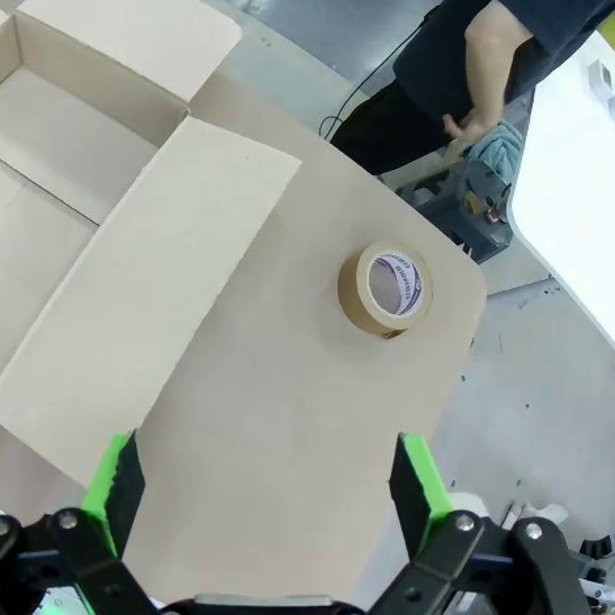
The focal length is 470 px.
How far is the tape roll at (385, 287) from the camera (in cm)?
55.4
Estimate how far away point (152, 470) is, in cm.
47.4
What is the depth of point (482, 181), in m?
1.33
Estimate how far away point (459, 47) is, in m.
0.71
